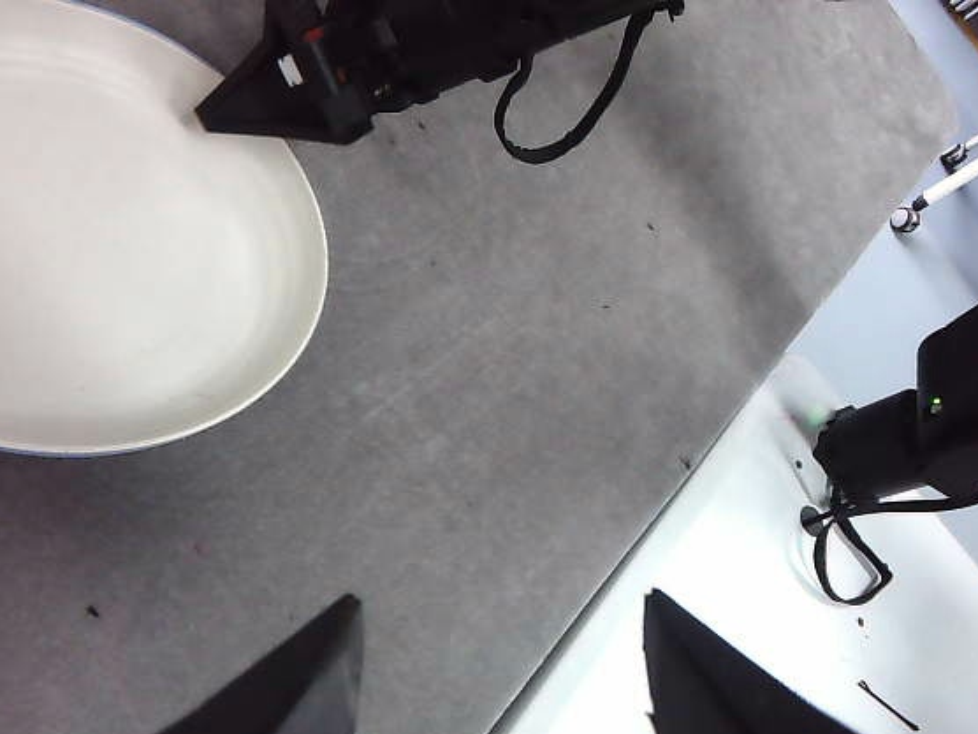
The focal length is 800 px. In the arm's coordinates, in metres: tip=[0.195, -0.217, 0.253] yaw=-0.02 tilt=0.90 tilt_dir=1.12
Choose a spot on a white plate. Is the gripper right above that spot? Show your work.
White plate: pixel (88, 247)
Going straight down, the gripper lands at: (236, 726)
Offset right in the picture ≈ -0.087 m
Offset up in the picture ≈ 0.178 m
Picture right, in the arm's axes = (cos(yaw), sin(yaw)) = (cos(-0.02), sin(-0.02)) = (1.000, -0.020)
Picture up, in the arm's axes = (-sin(yaw), cos(yaw)) = (0.020, 1.000)
Move = offset right × picture right + offset up × picture up = -0.087 × (1.000, -0.020) + 0.178 × (0.020, 1.000) = (-0.083, 0.180) m
Target = tip + move = (0.195, -0.217) + (-0.083, 0.180) = (0.112, -0.037) m
Distance to move = √((-0.083)² + 0.180²) = 0.198 m
Lined up (within 0.02 m)? 0.198 ≥ 0.02, so no
